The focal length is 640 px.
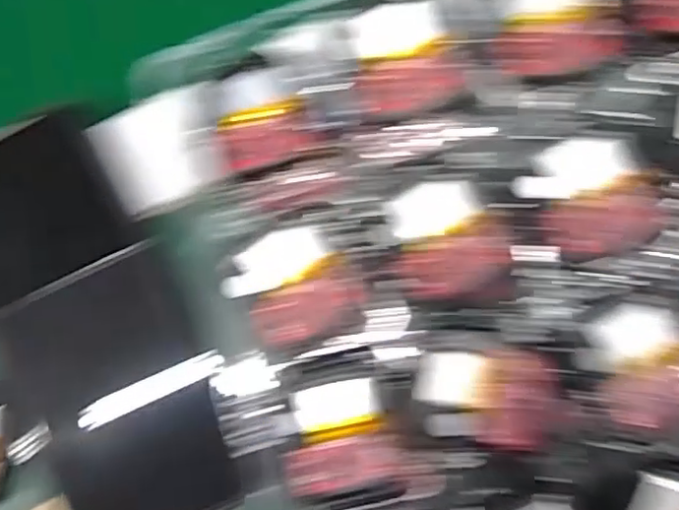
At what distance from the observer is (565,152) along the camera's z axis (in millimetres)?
205

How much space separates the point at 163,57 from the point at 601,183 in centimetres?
15.4

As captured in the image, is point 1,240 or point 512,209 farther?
point 1,240

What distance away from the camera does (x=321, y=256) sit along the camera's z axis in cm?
21.1

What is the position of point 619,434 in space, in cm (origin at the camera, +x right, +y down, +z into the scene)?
(8.7, 5.6, 19.8)

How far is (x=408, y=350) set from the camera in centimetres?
21.1

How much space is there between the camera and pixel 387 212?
0.688 ft

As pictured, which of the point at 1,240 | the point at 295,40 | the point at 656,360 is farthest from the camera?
the point at 1,240

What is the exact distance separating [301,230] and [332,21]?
73mm

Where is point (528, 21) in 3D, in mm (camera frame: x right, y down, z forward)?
(63, -77, 210)

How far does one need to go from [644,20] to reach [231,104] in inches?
5.42

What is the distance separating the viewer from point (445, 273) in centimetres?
20.6

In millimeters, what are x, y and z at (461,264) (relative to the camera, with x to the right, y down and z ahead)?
(39, 3, 205)

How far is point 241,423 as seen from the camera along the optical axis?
213mm

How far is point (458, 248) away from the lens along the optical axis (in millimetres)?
205

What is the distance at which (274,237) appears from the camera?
8.31 inches

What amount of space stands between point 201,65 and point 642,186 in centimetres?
15.3

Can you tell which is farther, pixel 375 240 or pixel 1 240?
pixel 1 240

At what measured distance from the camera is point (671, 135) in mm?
200

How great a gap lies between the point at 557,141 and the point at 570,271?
0.042 m

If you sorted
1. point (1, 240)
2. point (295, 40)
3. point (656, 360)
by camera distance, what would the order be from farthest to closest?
point (1, 240), point (295, 40), point (656, 360)

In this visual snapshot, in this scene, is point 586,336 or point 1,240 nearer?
point 586,336

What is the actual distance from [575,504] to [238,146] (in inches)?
6.22
